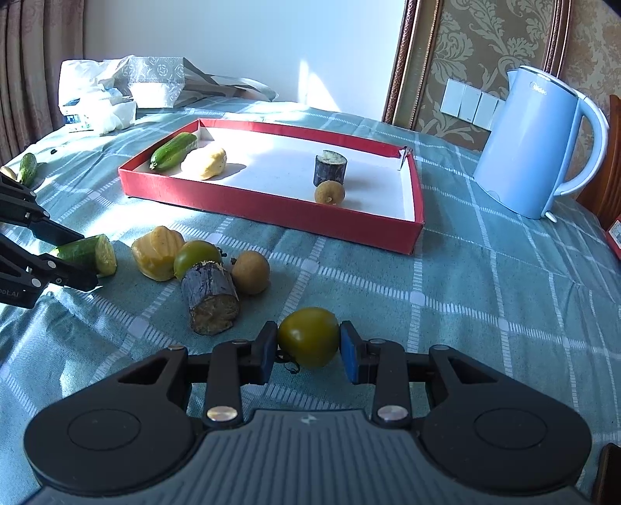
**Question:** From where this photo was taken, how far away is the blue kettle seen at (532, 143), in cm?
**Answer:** approx. 31.3 centimeters

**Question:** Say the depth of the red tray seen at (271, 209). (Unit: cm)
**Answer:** approx. 25.1 centimeters

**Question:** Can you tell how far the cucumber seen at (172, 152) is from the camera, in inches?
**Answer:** approx. 12.2 inches

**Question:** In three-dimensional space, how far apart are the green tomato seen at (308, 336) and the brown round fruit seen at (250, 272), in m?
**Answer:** approx. 0.077 meters

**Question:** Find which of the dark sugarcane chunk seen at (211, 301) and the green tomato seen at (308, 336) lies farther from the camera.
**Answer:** the dark sugarcane chunk

